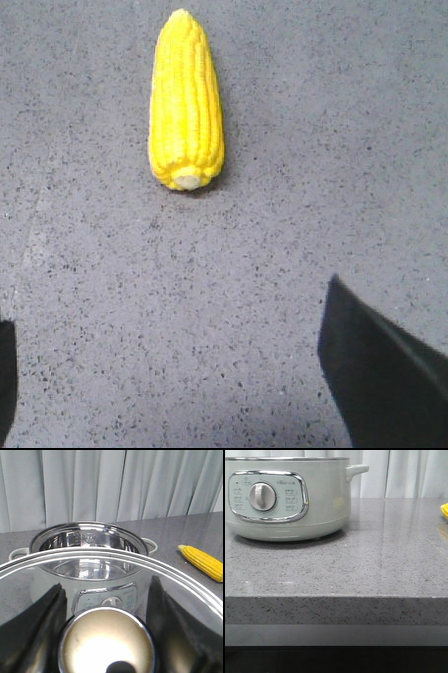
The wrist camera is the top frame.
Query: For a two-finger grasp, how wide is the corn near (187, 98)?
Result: About 4.9 cm across.
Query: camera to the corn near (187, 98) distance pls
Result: Depth: 32.9 cm.
